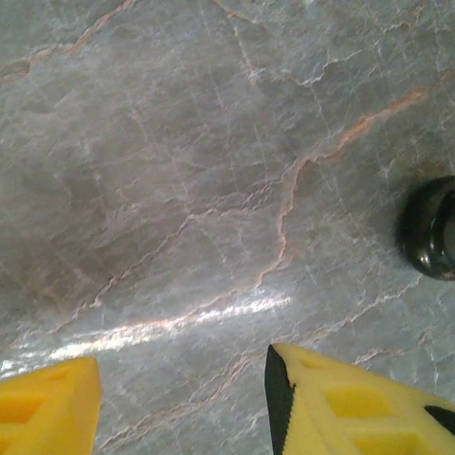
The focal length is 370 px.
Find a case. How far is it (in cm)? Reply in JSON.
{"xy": [442, 227], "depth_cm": 16.2}
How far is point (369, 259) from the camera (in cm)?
17.6
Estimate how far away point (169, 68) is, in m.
0.14
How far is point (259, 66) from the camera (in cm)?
14.8
